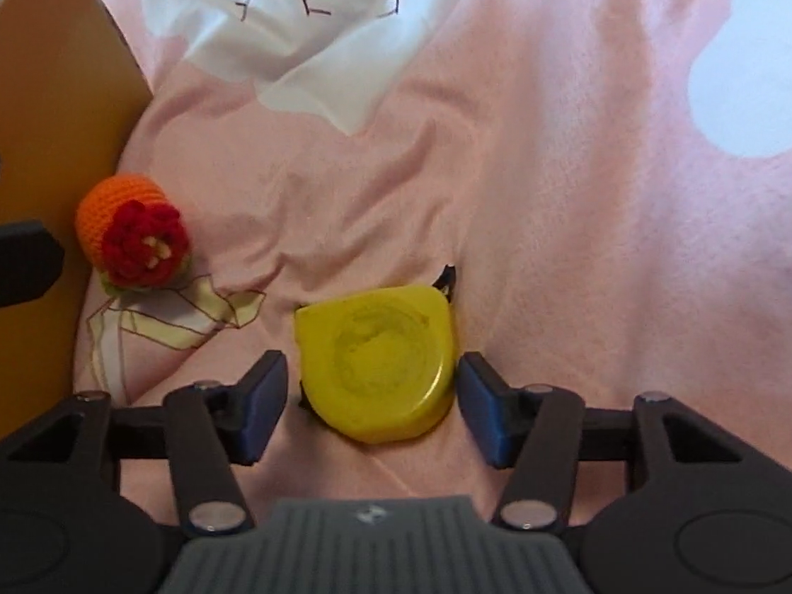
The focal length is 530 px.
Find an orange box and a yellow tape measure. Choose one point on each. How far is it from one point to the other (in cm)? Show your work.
Orange box: pixel (30, 43), depth ≈ 16.5 cm
Yellow tape measure: pixel (380, 369), depth ≈ 14.7 cm
Gap in the image plane ≈ 17.6 cm
Depth gap = 16.5 − 14.7 = 1.8 cm
Distance = √(gap in the image plane² + depth gap²) = √(17.6² + 1.8²) = 17.7 cm
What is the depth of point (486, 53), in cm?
21.3
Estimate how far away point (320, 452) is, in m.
0.163
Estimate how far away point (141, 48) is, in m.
0.266
